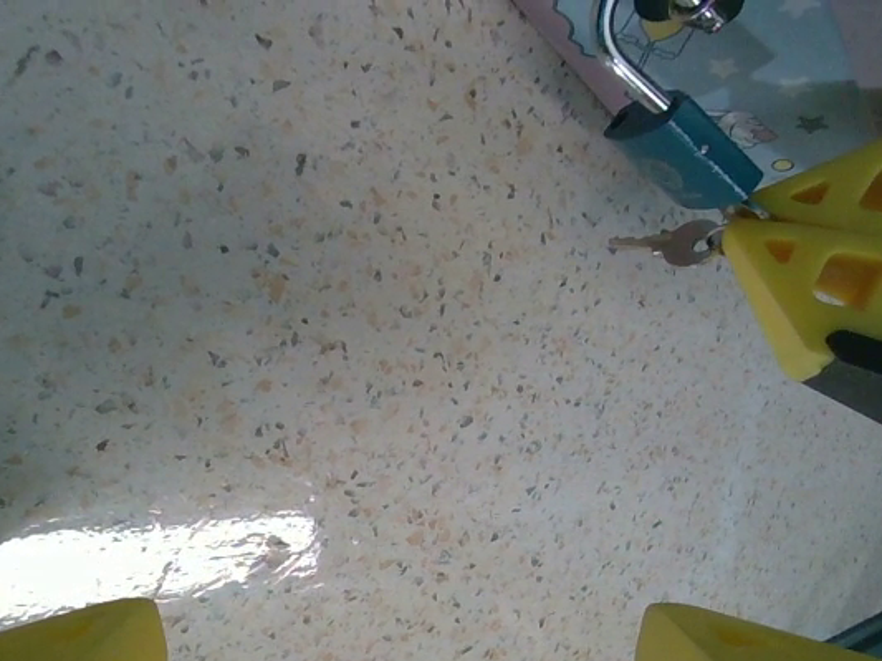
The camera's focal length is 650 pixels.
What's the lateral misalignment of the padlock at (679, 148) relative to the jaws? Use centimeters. 5.4 to the right
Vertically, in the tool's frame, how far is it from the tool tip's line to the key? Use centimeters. 3.6 up
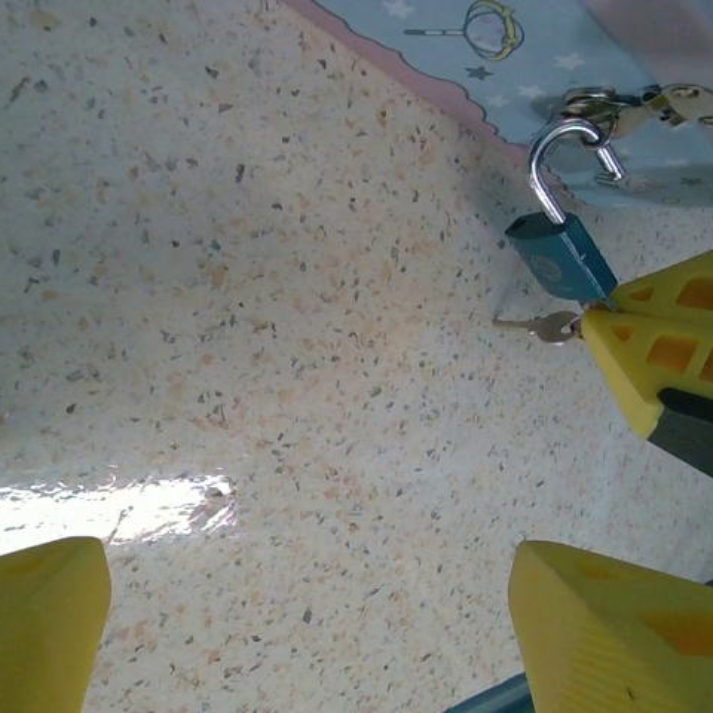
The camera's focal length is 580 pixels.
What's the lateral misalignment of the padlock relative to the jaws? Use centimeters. 6.4 to the right
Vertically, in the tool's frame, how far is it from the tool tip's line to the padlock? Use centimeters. 3.1 up
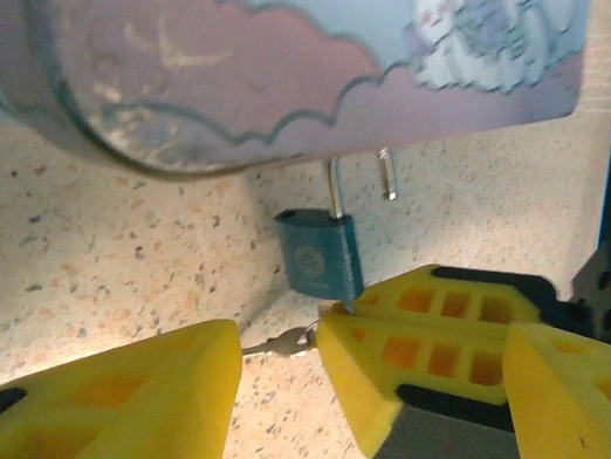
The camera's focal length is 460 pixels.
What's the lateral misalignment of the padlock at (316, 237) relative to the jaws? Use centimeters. 1.5 to the left
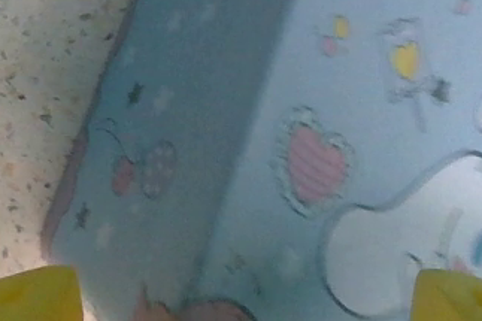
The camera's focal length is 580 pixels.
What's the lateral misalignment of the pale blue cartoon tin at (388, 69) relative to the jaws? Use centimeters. 2.6 to the right
